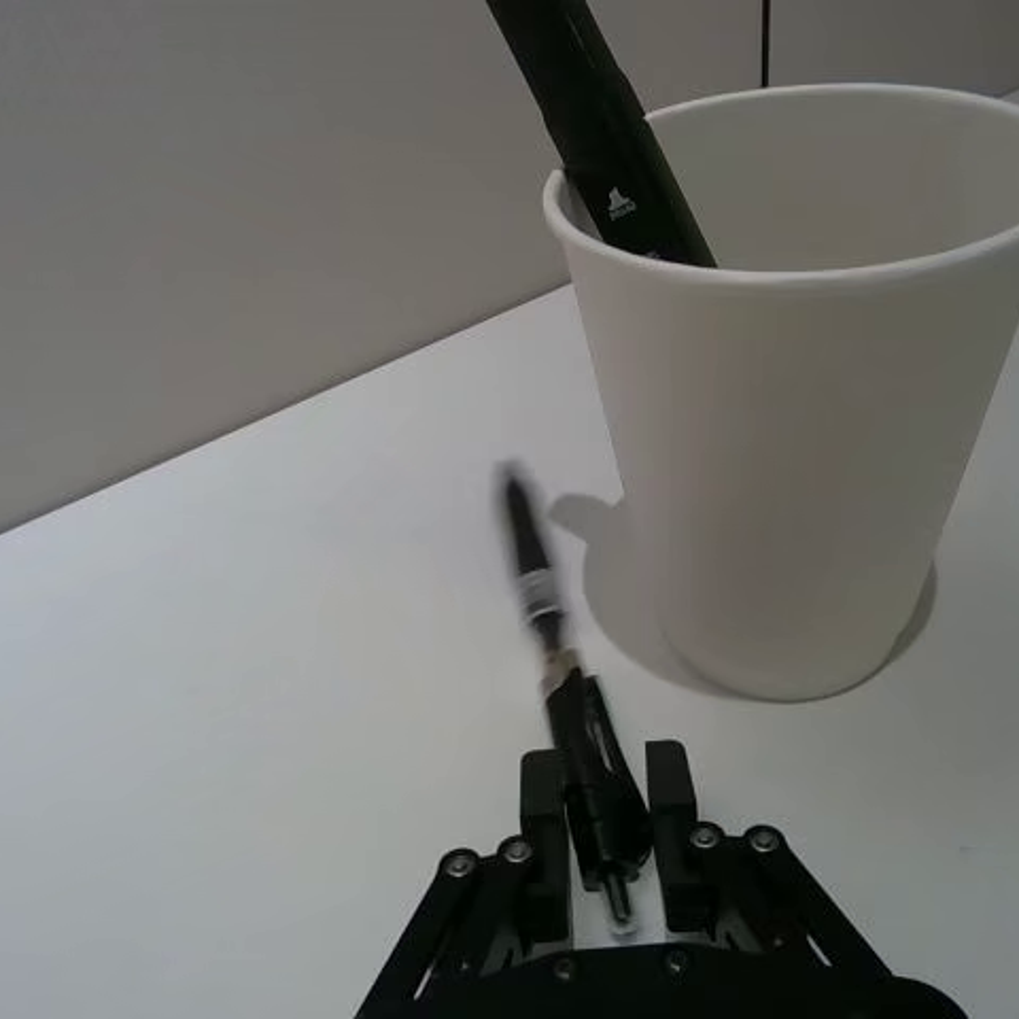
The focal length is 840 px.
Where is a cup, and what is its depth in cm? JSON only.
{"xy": [826, 425], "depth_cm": 13.0}
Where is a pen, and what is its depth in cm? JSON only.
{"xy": [538, 606], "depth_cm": 22.8}
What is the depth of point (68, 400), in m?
0.275
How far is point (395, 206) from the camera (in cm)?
31.0
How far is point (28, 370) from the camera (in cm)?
26.4
